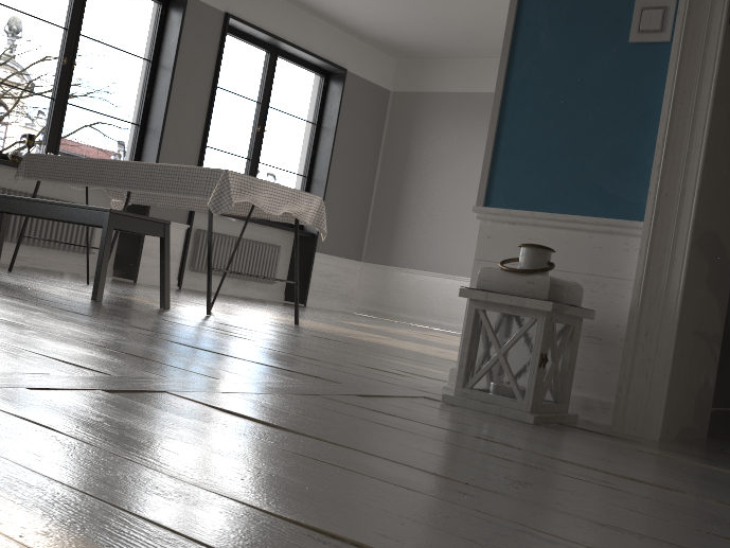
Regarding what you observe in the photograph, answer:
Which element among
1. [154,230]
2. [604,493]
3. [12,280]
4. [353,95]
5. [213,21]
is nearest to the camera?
[604,493]

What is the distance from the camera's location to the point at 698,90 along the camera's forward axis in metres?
2.58

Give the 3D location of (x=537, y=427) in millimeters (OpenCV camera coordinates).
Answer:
(440, 391, 2379)

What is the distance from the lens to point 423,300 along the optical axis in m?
10.3

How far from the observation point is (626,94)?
2.74 m

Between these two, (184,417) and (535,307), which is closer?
(184,417)

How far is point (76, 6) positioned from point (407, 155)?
13.7ft

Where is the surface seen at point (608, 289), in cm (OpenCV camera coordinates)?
(71, 5, 270)

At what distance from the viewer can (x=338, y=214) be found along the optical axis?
1045cm

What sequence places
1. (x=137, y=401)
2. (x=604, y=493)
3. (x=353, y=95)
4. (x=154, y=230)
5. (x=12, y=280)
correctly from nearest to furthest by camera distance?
(x=604, y=493)
(x=137, y=401)
(x=154, y=230)
(x=12, y=280)
(x=353, y=95)

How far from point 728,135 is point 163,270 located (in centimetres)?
306

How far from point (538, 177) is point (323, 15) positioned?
7.22m

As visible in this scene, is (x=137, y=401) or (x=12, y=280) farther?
(x=12, y=280)

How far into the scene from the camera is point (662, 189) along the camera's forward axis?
2601 mm

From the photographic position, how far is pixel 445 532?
1110 millimetres

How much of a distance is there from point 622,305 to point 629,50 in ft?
2.49

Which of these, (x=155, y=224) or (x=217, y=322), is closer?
(x=217, y=322)

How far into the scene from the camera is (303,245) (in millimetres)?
10246

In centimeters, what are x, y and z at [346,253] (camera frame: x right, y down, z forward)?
(-20, -23, 1065)

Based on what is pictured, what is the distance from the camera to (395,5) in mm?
8893

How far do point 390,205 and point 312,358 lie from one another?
750 centimetres

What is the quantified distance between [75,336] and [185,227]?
6.11 metres

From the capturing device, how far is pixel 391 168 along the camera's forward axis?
35.4 ft
